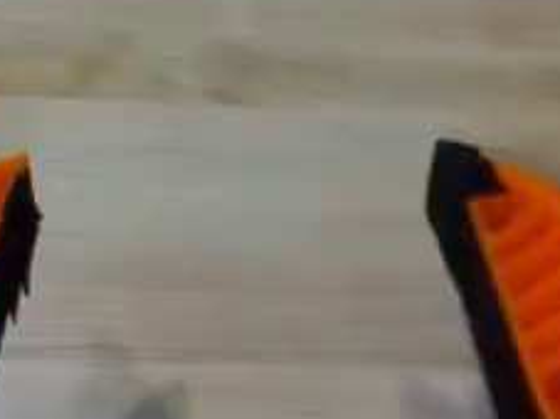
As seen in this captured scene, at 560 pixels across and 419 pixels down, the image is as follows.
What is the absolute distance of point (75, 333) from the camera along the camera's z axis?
41.5cm

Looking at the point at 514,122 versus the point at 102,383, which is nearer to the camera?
the point at 102,383

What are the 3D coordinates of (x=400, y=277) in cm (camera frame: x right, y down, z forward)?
(5.7, 3.2, 44.6)

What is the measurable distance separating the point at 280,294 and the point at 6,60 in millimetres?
192

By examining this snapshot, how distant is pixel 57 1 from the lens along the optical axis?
0.489m

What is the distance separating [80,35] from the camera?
0.481 m

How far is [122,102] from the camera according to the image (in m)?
0.467

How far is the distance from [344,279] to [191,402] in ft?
0.306

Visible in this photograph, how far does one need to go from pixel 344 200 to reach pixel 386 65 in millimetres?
87

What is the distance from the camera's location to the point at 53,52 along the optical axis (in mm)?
475

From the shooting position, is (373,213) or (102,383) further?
(373,213)

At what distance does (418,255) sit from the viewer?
45.1 cm

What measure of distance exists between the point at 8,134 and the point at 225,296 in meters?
0.140

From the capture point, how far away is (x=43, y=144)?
17.80 inches

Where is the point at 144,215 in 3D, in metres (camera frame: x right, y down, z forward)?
(-0.067, 0.003, 0.443)

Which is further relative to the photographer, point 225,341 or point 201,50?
point 201,50

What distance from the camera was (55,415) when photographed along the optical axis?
399mm

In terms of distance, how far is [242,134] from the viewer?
18.42 inches

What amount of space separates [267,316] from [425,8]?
8.11 inches

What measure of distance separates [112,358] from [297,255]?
0.101 meters

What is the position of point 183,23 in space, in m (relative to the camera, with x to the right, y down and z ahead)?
(-0.054, -0.104, 0.493)
